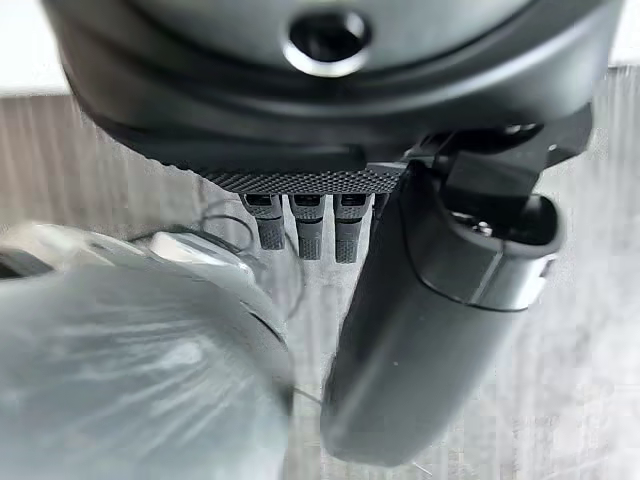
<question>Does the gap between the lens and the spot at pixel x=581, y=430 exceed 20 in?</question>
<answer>yes</answer>
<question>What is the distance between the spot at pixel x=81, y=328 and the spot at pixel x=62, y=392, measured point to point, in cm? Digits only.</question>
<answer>4</answer>
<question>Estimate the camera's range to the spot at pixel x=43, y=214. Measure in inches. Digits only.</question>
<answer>23</answer>
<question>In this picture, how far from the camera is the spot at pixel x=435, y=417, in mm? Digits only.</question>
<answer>83</answer>
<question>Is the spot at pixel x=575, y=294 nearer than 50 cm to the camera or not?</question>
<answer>no</answer>
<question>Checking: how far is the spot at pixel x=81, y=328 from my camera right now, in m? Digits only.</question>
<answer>0.10</answer>
